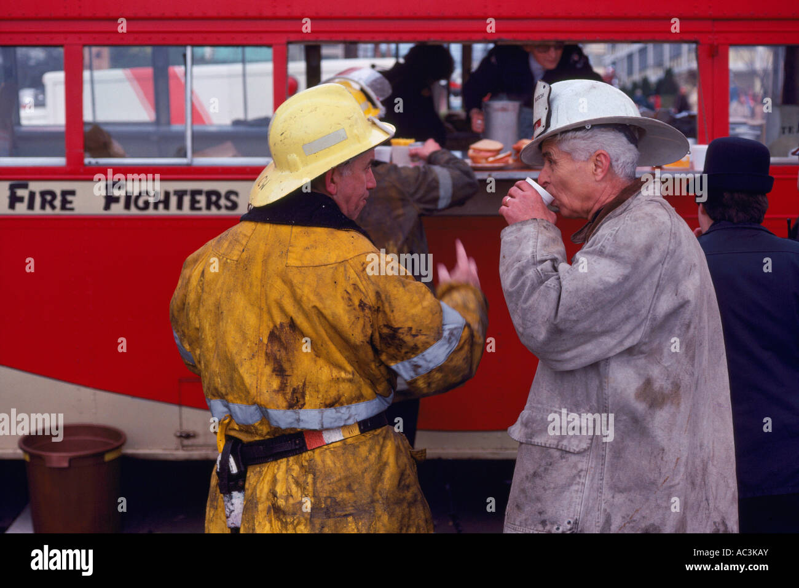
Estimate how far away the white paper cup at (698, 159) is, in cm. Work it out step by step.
Endpoints: (699, 144), (695, 171)
Physical size ≈ 13.8 cm
Size in pixels = √((699 - 695)² + (171 - 144)²) = 27 px
Focal length ≈ 740 px
Depth = focal length × physical size / size in pixels = 740 × 13.8 / 27 = 378.2 cm
